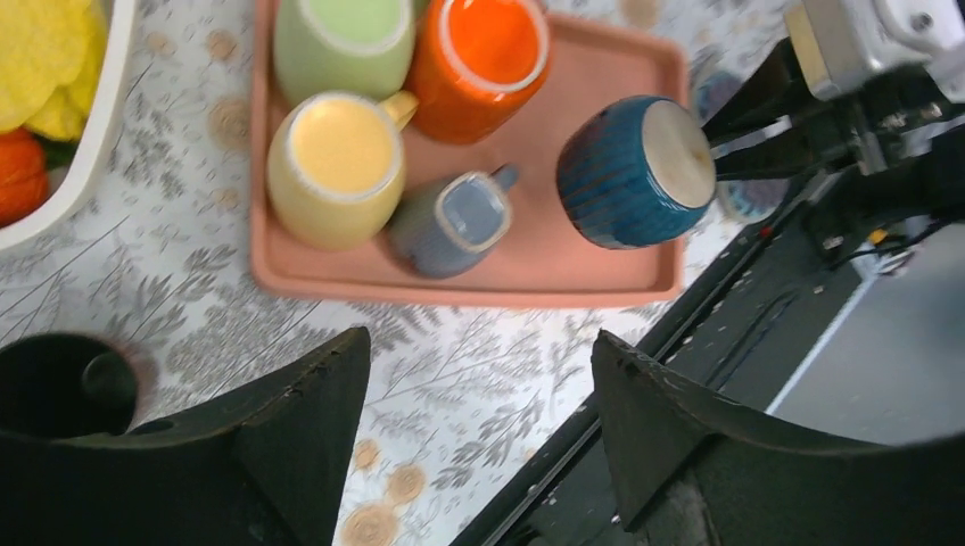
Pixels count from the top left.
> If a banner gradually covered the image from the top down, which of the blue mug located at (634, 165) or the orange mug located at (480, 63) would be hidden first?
The orange mug
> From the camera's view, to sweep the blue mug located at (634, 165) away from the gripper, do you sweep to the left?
No
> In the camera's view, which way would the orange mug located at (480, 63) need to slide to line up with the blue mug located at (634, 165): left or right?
Right
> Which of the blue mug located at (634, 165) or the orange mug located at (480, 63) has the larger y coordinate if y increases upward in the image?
The orange mug
